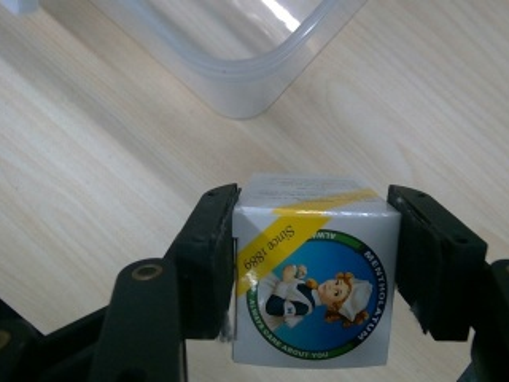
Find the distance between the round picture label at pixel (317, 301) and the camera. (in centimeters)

8.4 centimeters from the camera.

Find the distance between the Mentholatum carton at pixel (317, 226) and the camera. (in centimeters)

8.2 centimeters from the camera.

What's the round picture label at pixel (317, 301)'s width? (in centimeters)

3.4 centimeters or so.

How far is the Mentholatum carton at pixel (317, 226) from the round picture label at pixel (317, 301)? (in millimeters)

Close to 19 millimeters.

